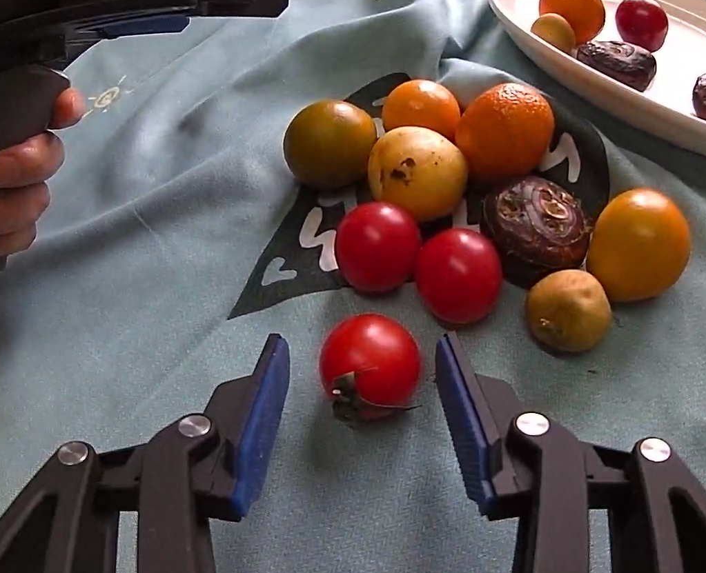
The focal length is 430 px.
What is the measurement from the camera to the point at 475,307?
129mm

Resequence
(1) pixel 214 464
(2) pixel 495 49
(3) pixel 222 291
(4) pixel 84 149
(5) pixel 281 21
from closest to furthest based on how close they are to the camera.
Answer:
(1) pixel 214 464
(3) pixel 222 291
(2) pixel 495 49
(4) pixel 84 149
(5) pixel 281 21

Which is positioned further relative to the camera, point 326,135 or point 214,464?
point 326,135

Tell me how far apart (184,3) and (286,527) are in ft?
0.51

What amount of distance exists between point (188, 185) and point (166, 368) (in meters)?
0.09

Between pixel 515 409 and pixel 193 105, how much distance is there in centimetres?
25.7

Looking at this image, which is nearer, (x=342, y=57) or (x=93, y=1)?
(x=93, y=1)

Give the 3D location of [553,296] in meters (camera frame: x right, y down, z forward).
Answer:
(0.060, 0.004, 0.119)

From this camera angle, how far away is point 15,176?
12.3 cm

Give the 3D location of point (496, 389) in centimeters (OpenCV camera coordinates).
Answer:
(3.3, 2.4, 9.2)

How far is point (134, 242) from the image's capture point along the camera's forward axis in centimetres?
18.4

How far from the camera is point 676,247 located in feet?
0.36

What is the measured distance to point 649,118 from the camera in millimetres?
143

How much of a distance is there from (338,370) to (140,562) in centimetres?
7.4

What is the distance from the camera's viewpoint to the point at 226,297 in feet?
0.53

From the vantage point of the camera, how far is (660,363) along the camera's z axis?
0.12 metres

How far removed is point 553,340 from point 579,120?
100mm

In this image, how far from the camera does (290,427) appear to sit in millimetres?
130

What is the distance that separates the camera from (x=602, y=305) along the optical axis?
11.3 cm

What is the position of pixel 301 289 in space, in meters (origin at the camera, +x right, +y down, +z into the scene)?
(-0.019, 0.001, 0.158)

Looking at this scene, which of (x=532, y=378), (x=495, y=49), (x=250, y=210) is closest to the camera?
(x=532, y=378)

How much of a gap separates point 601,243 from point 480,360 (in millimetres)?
58

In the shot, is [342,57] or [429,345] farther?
[342,57]
